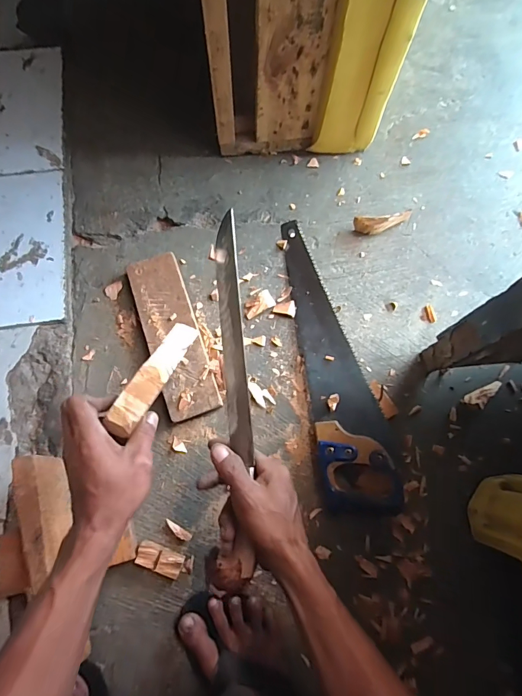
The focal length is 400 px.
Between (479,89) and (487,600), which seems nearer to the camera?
(487,600)

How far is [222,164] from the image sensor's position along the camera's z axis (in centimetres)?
74.2

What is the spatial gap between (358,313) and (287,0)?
433 mm

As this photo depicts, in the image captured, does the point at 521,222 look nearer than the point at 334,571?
No

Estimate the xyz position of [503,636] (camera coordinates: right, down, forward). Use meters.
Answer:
(0.319, 0.380, 0.526)

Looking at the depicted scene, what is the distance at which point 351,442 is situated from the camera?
0.579m

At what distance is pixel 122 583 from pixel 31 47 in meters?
0.988

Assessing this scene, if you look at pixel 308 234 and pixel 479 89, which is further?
pixel 479 89

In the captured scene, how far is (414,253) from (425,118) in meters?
0.286

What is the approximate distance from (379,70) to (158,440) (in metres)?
0.654

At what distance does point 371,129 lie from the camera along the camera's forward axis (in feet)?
2.313

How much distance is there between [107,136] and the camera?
0.764 meters

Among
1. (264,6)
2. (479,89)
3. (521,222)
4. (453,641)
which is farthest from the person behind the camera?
(479,89)

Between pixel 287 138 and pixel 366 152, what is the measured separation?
0.500ft

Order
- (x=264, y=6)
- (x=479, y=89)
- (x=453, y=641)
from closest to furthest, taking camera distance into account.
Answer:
1. (x=264, y=6)
2. (x=453, y=641)
3. (x=479, y=89)

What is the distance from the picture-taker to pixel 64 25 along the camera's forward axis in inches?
31.90

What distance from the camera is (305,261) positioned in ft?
2.220

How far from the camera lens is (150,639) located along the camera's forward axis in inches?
21.47

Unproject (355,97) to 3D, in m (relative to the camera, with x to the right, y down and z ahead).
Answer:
(0.150, -0.396, 0.632)

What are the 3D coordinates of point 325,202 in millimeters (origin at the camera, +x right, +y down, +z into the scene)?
(117, -263, 721)

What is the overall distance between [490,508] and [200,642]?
43.3 centimetres

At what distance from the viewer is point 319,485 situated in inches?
23.53

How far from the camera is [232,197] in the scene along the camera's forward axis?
72.3cm
